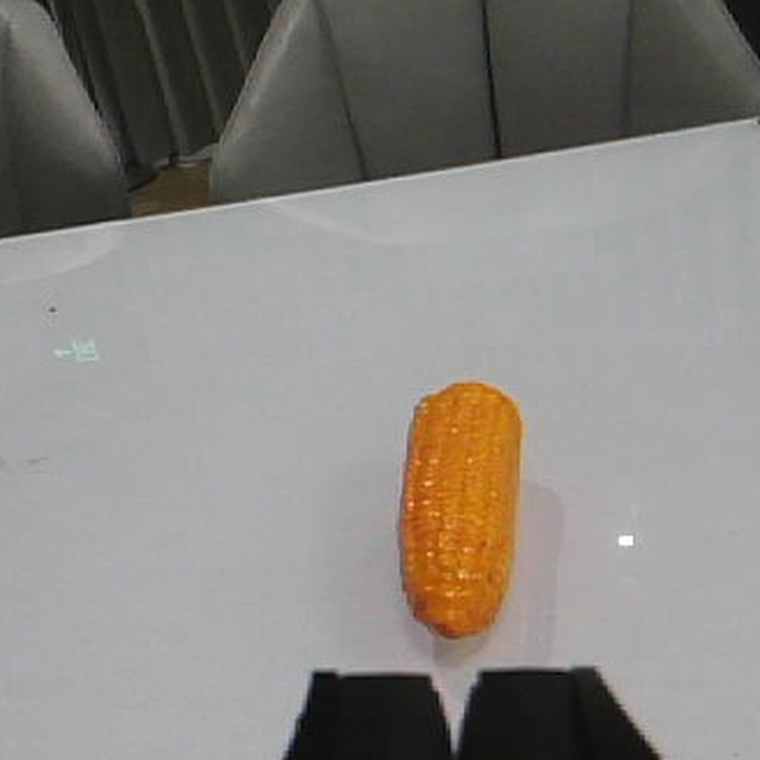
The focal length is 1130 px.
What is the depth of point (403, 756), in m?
0.10
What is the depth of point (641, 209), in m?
0.73
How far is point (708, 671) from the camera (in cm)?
36.2
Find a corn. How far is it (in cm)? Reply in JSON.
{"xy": [458, 504], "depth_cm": 39.6}
